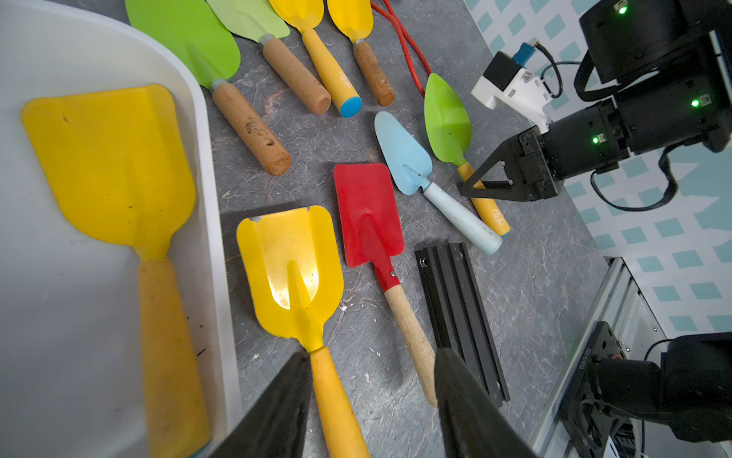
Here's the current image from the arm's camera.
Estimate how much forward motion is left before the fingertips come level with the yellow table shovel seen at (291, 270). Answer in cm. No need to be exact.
9 centimeters along the approach axis.

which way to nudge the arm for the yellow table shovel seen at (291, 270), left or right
Left, I think.

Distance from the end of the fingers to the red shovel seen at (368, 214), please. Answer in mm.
The gap is 165 millimeters.

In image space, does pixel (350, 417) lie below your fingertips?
Yes.

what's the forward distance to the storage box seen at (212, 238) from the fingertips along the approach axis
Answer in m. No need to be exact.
Roughly 0.05 meters.

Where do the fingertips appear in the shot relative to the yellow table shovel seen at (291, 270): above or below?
The fingertips appear below the yellow table shovel seen at (291, 270) in the shot.

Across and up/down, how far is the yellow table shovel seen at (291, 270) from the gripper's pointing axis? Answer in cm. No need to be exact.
Shift 6 centimeters left and 3 centimeters down.

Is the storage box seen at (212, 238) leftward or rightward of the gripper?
For the storage box seen at (212, 238), it's left.

